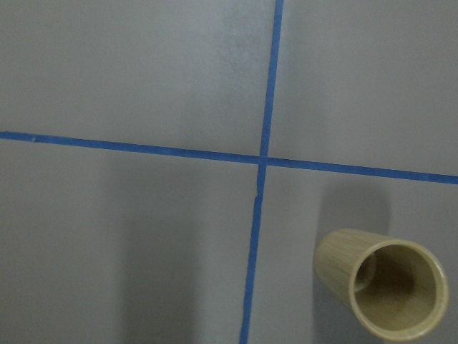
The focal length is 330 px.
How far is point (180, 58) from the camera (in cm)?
42.6
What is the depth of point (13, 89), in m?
0.42
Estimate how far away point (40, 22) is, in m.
0.42
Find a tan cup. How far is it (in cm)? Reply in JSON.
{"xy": [390, 279], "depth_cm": 36.2}
